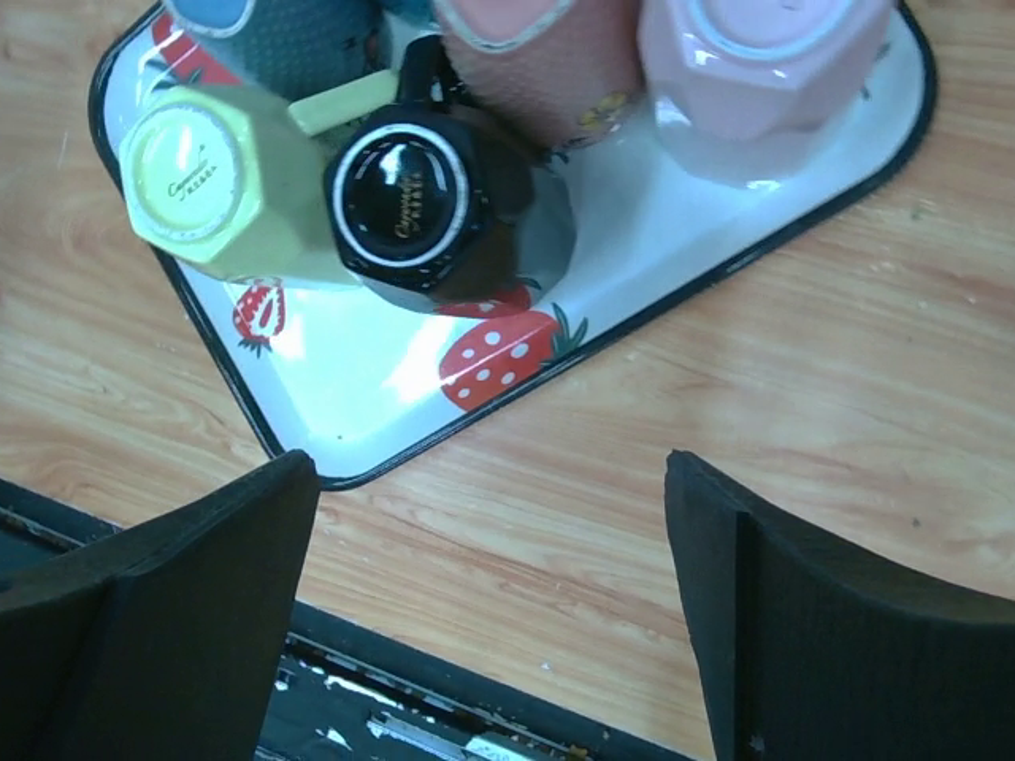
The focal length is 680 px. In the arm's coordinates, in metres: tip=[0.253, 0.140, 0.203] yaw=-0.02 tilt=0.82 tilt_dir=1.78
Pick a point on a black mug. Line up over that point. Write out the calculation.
Black mug: pixel (449, 206)
Spot straight below the gripper: (596, 388)
Gap right in the image: about -0.033 m
Gap up in the image: about 0.068 m
Image right, in the arm's axes = (cos(yaw), sin(yaw)) = (cos(-0.02), sin(-0.02)) = (1.000, -0.020)
Image up, in the arm's axes = (-sin(yaw), cos(yaw)) = (0.020, 1.000)
Move = gap right * image right + gap up * image up = -0.033 * (1.000, -0.020) + 0.068 * (0.020, 1.000) = (-0.032, 0.069) m
Target = tip + move = (0.253, 0.140) + (-0.032, 0.069) = (0.221, 0.209) m
Distance to move = sqrt((-0.032)^2 + 0.069^2) = 0.076 m
Already lined up (within 0.02 m)? 0.076 >= 0.02, so no
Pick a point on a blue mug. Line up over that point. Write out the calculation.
Blue mug: pixel (300, 46)
Spot straight below the gripper: (596, 388)
Gap right in the image: about -0.114 m
Gap up in the image: about 0.145 m
Image right, in the arm's axes = (cos(yaw), sin(yaw)) = (cos(-0.02), sin(-0.02)) = (1.000, -0.020)
Image up, in the arm's axes = (-sin(yaw), cos(yaw)) = (0.020, 1.000)
Move = gap right * image right + gap up * image up = -0.114 * (1.000, -0.020) + 0.145 * (0.020, 1.000) = (-0.111, 0.147) m
Target = tip + move = (0.253, 0.140) + (-0.111, 0.147) = (0.142, 0.287) m
Distance to move = sqrt((-0.111)^2 + 0.147^2) = 0.184 m
Already lined up (within 0.02 m)? 0.184 >= 0.02, so no
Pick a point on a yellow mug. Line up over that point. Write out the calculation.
Yellow mug: pixel (225, 151)
Spot straight below the gripper: (596, 388)
Gap right in the image: about -0.116 m
Gap up in the image: about 0.092 m
Image right, in the arm's axes = (cos(yaw), sin(yaw)) = (cos(-0.02), sin(-0.02)) = (1.000, -0.020)
Image up, in the arm's axes = (-sin(yaw), cos(yaw)) = (0.020, 1.000)
Move = gap right * image right + gap up * image up = -0.116 * (1.000, -0.020) + 0.092 * (0.020, 1.000) = (-0.114, 0.094) m
Target = tip + move = (0.253, 0.140) + (-0.114, 0.094) = (0.139, 0.234) m
Distance to move = sqrt((-0.114)^2 + 0.094^2) = 0.148 m
Already lined up (within 0.02 m)? 0.148 >= 0.02, so no
